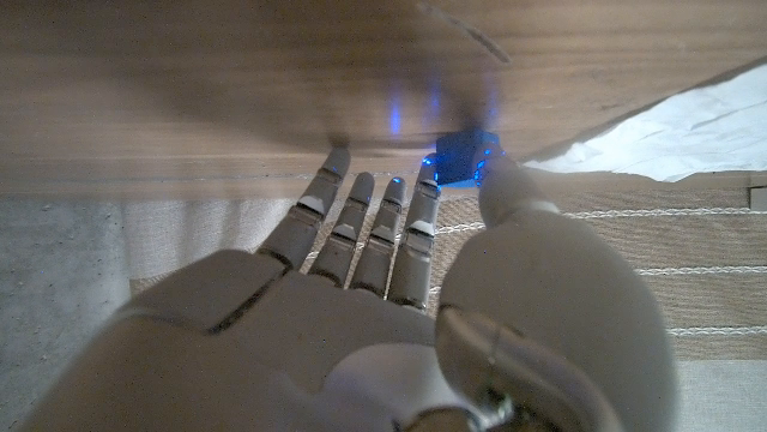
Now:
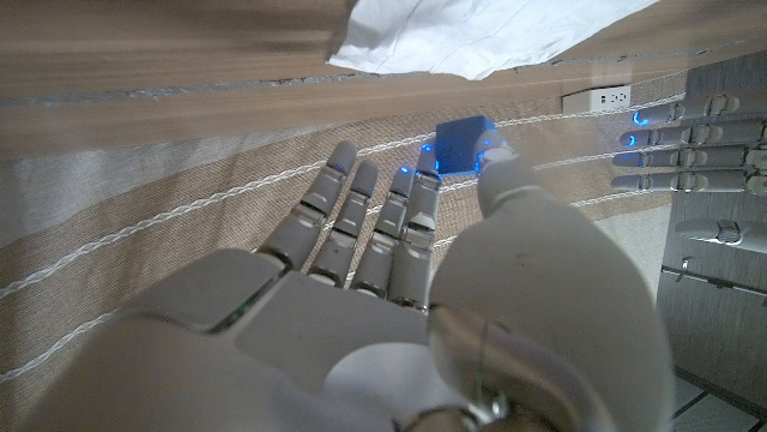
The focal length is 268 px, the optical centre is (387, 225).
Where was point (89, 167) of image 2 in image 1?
[278, 209]
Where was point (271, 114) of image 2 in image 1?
hidden
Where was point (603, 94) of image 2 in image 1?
out of view
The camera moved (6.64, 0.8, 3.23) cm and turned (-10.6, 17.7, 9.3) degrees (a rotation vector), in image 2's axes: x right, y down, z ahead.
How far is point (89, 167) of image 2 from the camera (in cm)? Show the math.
Match in image 1: (278, 209)
Lens distortion: small
With the camera's turn undone = (278, 209) rotated by (10.6, -17.7, -9.3) degrees = (153, 179)
Shift in x = 153 - 89 = 64 px
Pixels from centre = 153 - 387 = -234 px
Depth = (focal length * move right - pixels from centre * move ahead) / shift = (268 * 6.64 - (-234) * 3.23) / 64 = (1779.52 - (-755.82)) / 64 = 2535.34 / 64 = 39.6 cm
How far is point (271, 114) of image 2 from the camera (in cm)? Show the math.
Match in image 1: hidden, so can't triangulate
Depth by eye ≈ 33.4 cm
